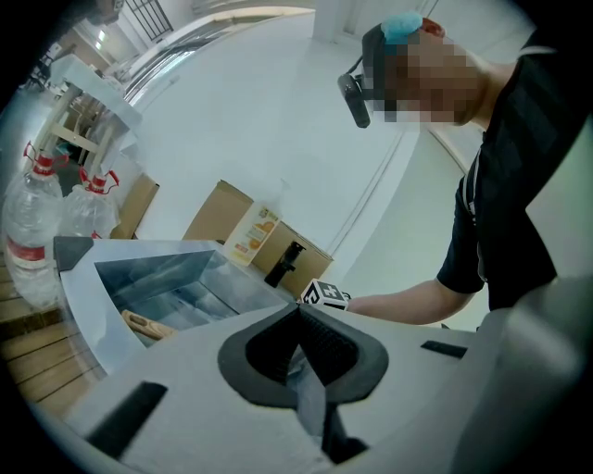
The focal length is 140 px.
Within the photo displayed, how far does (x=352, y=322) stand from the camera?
74 millimetres

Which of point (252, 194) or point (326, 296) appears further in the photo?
point (252, 194)

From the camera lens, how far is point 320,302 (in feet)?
0.771

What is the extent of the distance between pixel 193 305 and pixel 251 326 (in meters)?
0.363

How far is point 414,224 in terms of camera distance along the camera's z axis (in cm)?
81.5

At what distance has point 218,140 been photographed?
0.601m

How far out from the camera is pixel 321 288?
26.7 centimetres

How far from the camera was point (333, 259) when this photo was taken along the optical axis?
558 mm

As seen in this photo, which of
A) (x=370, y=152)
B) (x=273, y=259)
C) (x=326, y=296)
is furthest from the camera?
(x=370, y=152)

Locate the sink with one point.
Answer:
(157, 277)

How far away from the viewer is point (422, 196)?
82.5 cm

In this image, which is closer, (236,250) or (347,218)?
(236,250)

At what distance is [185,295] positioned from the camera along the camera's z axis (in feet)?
1.009

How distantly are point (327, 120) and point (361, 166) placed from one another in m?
0.322

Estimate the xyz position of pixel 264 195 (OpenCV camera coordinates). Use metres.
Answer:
(-0.139, -0.175, 0.592)

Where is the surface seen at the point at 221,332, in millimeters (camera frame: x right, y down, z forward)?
(-39, 52, 60)

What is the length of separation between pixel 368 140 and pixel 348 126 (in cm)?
13.2

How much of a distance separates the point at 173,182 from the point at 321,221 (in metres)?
0.800
